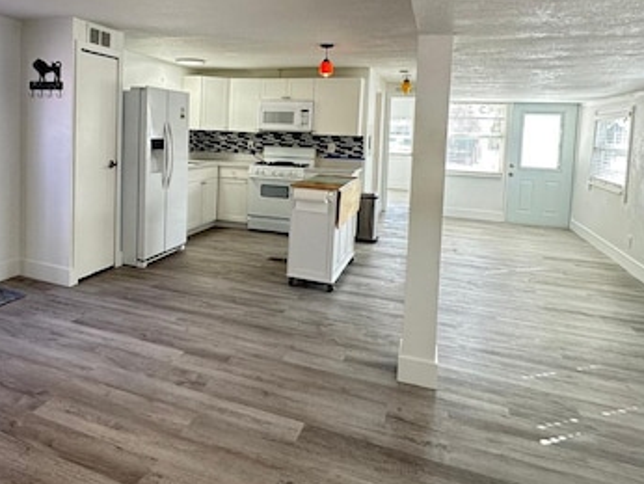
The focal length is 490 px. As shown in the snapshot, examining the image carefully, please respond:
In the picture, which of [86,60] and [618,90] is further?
[618,90]

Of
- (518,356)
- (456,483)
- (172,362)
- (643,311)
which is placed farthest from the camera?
(643,311)

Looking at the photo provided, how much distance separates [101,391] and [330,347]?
5.10 ft

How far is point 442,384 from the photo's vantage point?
3316 millimetres

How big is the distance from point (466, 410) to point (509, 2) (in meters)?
2.13

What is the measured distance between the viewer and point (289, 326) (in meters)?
3.86

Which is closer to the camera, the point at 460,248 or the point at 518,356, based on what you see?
the point at 518,356

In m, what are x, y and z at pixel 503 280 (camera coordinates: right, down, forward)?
(1.81, 0.33, 5.66)

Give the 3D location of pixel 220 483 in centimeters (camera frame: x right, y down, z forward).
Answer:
(-46, 100, 221)

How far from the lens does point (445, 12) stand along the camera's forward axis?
7.60 ft

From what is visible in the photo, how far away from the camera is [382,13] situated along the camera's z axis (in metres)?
3.57

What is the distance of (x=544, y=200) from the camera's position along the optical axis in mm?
8838

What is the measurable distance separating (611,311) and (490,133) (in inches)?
185

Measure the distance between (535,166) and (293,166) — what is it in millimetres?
4284

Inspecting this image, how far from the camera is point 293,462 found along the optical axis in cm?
242

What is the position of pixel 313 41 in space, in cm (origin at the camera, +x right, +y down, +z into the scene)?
(-9, -202, 470)

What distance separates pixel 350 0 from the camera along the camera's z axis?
318 centimetres

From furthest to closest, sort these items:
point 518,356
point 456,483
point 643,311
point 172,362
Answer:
point 643,311 → point 518,356 → point 172,362 → point 456,483

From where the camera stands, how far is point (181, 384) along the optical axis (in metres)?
2.89

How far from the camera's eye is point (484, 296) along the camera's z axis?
506 cm

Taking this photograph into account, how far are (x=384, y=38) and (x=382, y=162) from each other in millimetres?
4279

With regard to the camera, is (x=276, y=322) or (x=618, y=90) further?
(x=618, y=90)

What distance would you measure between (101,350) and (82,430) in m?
0.83
